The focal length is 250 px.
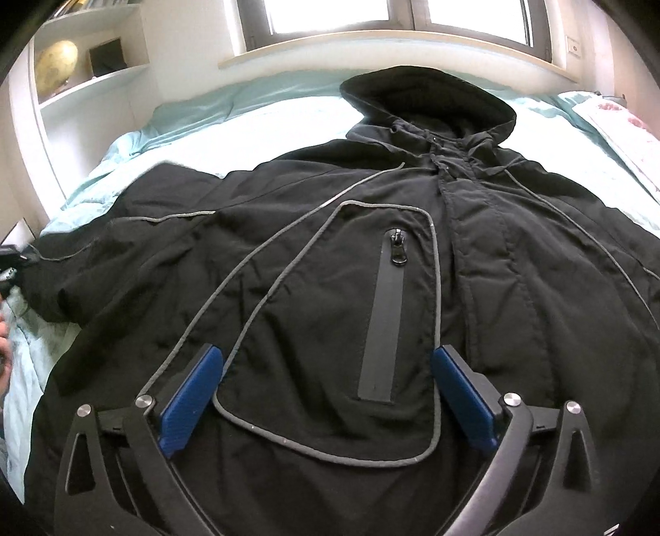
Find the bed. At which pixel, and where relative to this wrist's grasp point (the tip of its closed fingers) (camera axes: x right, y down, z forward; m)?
[256, 123], offset (-0.152, -0.356, 0.319)

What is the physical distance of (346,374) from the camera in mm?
99

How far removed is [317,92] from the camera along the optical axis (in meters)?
0.59

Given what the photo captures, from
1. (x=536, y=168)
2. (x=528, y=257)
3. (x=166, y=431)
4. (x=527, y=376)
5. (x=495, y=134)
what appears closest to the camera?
(x=166, y=431)

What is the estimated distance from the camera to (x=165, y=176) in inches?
8.34

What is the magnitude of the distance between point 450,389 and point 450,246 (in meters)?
0.09

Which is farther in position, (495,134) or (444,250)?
(495,134)

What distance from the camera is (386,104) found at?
308 mm

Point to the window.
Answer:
(330,12)

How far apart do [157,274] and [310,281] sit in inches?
3.90

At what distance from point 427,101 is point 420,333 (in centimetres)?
36.1

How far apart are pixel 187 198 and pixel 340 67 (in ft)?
2.37

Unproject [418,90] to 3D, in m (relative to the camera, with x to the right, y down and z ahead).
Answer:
(0.135, -0.282, 0.294)

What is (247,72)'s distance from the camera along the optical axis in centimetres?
62.9

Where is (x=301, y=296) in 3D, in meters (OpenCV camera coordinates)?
(-0.014, 0.010, 0.131)

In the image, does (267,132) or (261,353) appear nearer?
(261,353)

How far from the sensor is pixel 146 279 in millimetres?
129

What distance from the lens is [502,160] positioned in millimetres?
216

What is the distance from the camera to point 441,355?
91 millimetres
